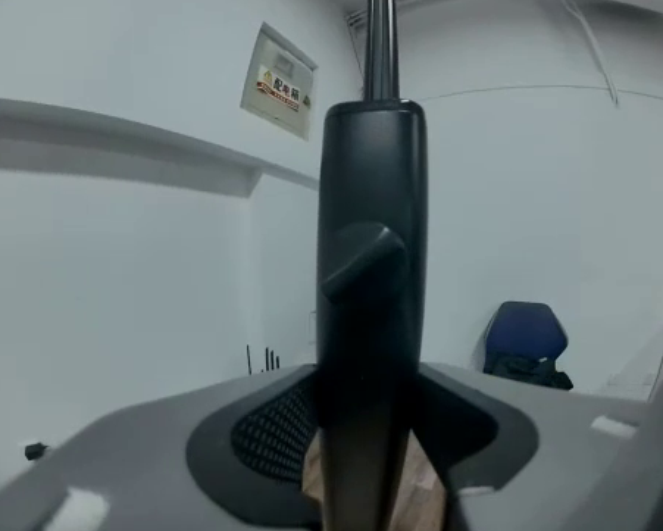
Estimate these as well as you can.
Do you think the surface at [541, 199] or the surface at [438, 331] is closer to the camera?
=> The surface at [541, 199]
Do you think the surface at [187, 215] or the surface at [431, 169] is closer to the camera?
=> The surface at [187, 215]
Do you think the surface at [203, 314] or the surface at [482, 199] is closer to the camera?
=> The surface at [203, 314]
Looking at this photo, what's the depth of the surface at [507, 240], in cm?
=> 100.3 cm
